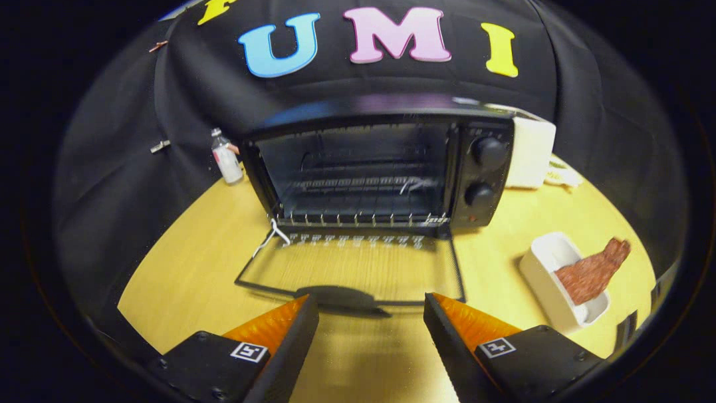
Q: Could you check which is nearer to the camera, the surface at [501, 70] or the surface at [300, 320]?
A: Of the surface at [501, 70] and the surface at [300, 320], the lower depth value goes to the surface at [300, 320].
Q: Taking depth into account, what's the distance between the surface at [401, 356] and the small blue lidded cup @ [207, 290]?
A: I don't see any small blue lidded cup in this image.
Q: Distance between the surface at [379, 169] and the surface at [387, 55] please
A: The estimated distance from the surface at [387, 55] to the surface at [379, 169] is 56.0 centimetres.
